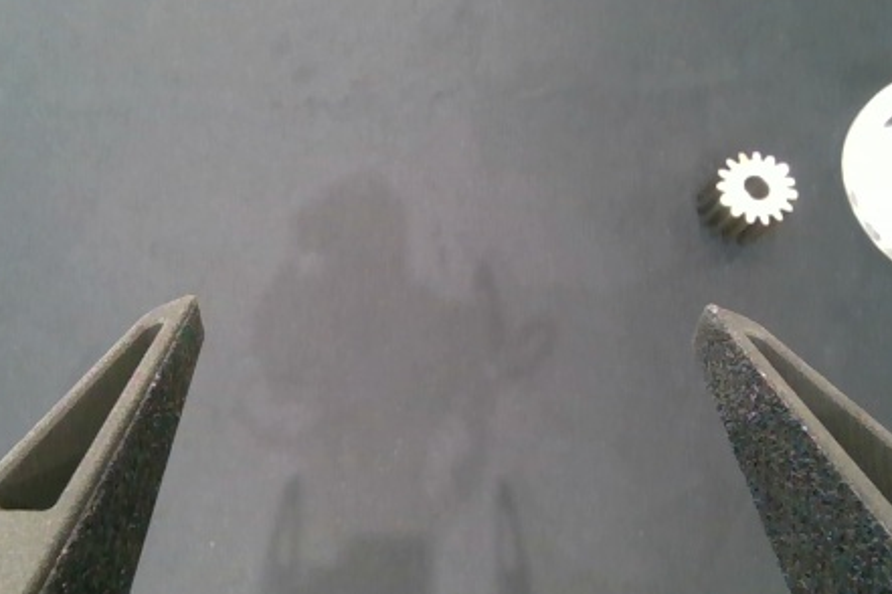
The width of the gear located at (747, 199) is 3.9 cm.
